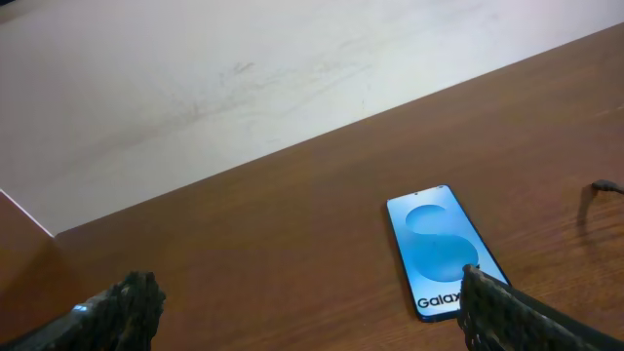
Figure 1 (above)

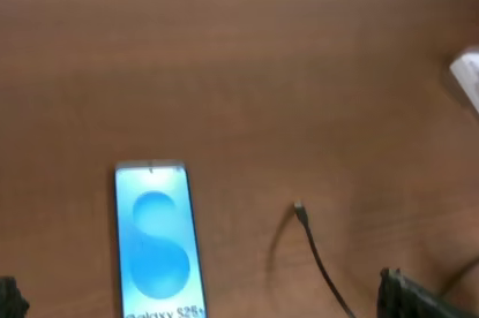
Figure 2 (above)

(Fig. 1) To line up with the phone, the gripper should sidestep right.
